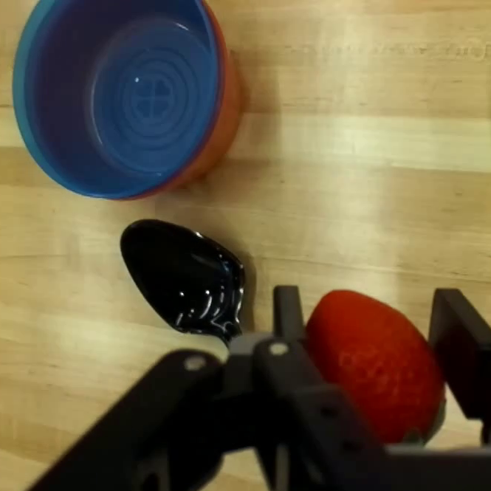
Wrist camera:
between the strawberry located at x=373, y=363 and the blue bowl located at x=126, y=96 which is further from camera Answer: the blue bowl
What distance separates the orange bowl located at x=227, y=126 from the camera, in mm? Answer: 286 mm
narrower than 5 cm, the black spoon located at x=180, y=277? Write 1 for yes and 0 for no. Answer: 0
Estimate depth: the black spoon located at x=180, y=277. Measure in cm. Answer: 29.9 cm
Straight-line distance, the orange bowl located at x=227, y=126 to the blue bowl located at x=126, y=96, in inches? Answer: 2.8 in
